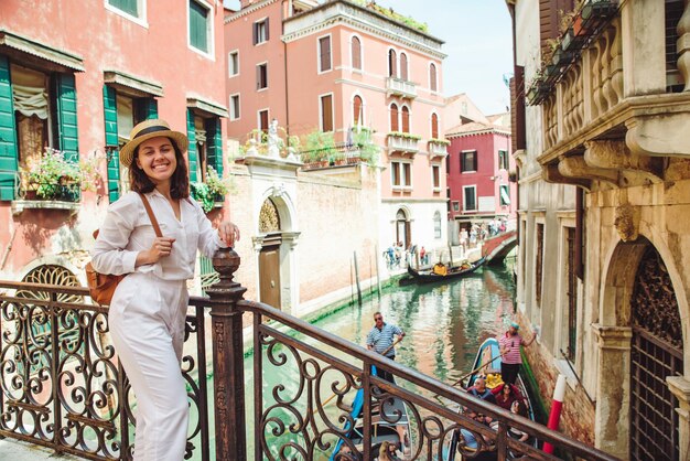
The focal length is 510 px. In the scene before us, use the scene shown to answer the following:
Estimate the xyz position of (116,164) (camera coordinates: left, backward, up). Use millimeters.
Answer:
(3398, -7621, 974)

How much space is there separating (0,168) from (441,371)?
8120 mm

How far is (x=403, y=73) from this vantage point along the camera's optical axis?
2300 cm

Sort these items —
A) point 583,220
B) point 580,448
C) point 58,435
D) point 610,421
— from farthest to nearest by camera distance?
point 583,220, point 610,421, point 58,435, point 580,448

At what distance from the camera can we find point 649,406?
3779 mm

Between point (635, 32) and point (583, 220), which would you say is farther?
point (583, 220)

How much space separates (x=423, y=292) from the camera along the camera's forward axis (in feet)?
63.1

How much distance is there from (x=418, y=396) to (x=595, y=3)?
2417 millimetres

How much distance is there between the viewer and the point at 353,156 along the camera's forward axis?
63.2ft

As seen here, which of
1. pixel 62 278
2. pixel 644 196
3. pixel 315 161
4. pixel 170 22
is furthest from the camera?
pixel 315 161

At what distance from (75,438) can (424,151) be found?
74.9 ft

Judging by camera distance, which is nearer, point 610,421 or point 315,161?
point 610,421

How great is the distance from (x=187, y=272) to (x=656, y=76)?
2.32 m

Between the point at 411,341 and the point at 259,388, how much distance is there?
11.1m

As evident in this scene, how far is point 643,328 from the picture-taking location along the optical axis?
13.2 ft

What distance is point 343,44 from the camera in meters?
20.1

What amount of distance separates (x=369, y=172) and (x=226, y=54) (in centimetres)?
975

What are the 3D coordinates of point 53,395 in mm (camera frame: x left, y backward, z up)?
(1391, -2447, -786)

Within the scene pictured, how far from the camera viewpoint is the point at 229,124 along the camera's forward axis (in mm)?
24141

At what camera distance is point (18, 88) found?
20.5 feet

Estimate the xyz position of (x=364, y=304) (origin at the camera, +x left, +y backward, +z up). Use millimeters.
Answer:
(-659, -17531, -2543)

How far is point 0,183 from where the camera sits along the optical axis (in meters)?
5.82

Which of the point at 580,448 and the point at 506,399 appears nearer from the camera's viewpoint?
the point at 580,448
